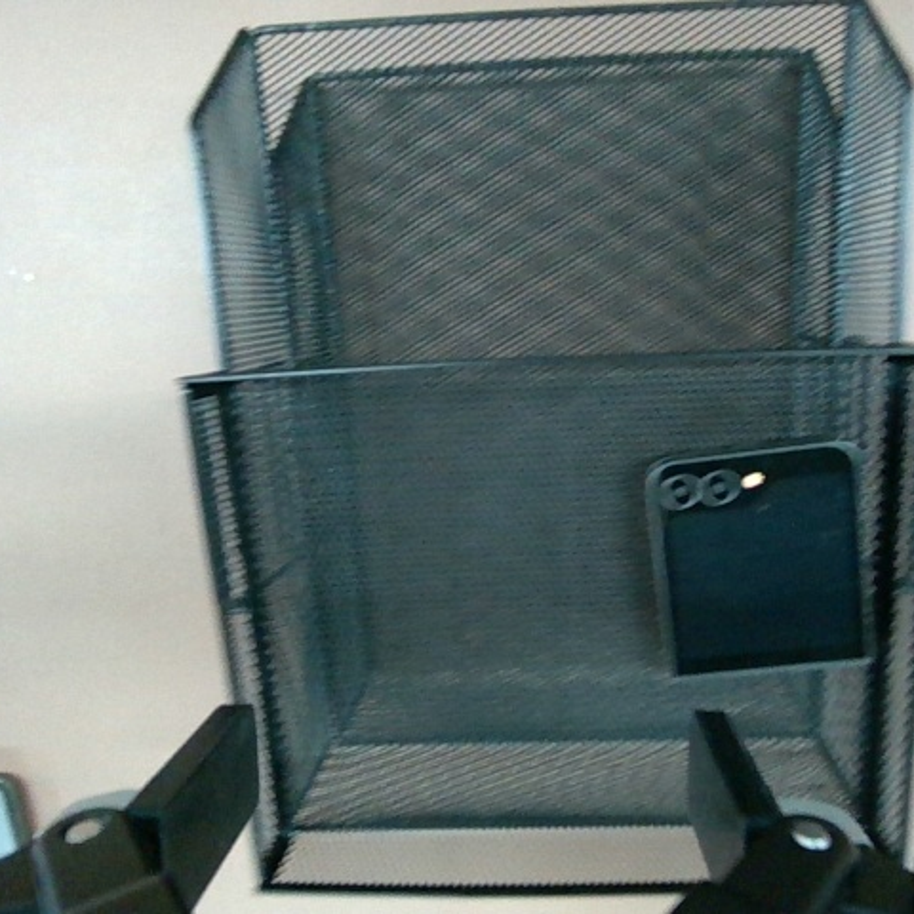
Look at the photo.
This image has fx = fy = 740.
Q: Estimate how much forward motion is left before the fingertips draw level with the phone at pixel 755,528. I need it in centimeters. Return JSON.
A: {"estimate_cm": 9}
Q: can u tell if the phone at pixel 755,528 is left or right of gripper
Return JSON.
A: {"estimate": "right"}
